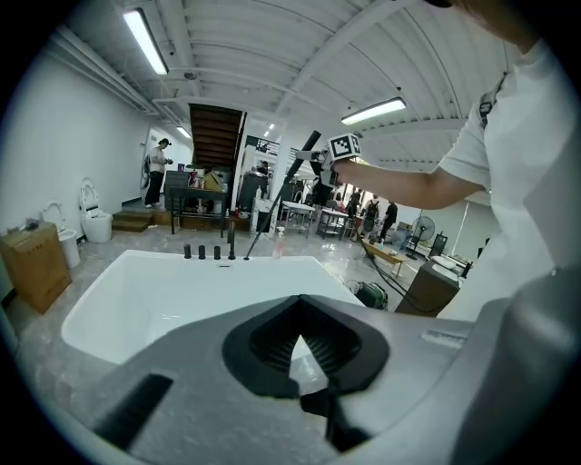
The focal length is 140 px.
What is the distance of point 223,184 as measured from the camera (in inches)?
123.72

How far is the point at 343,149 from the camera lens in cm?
34.6

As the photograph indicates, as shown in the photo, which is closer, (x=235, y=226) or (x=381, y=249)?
(x=381, y=249)

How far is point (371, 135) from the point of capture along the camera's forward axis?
8.089ft

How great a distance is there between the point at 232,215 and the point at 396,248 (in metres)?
5.715

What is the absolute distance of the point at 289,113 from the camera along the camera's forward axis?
8.494 feet

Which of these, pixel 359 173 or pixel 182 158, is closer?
pixel 359 173

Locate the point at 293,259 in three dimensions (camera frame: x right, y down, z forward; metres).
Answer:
(0.000, 0.250, 1.132)

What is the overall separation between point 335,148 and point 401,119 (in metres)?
2.935

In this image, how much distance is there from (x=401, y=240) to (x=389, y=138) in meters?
3.868

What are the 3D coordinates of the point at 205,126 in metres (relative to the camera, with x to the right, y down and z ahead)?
(-2.291, -2.678, 2.720)

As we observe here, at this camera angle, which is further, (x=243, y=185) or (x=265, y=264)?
(x=243, y=185)

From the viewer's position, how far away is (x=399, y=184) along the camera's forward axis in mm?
298

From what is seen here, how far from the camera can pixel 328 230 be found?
4269mm

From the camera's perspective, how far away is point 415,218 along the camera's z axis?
15.215 ft

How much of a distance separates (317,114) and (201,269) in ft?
11.477

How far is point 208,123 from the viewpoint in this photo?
268.8 centimetres

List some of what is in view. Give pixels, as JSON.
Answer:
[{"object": "tub", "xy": [162, 300]}]
